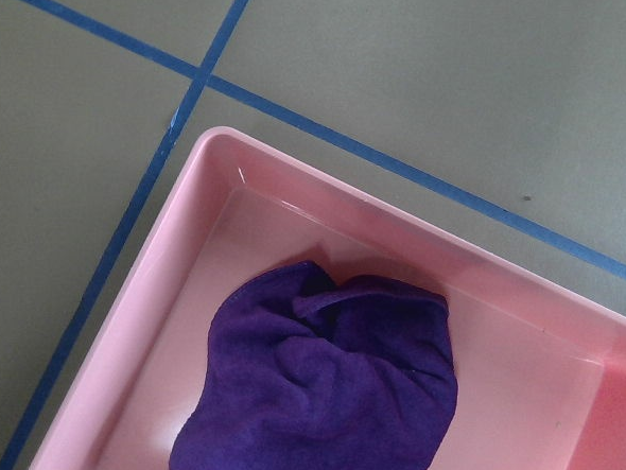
estimated depth of pixel (46, 360) - 34.1 cm
pixel (190, 15) distance from viewpoint - 37.1 cm
sensor-to-pixel (352, 221) distance - 32.0 cm
distance from camera to pixel (246, 440) - 30.1 cm
viewer distance to pixel (148, 364) - 34.3 cm
depth at pixel (342, 75) - 37.3 cm
pixel (190, 15) ↔ pixel (46, 360) distance - 27.3 cm
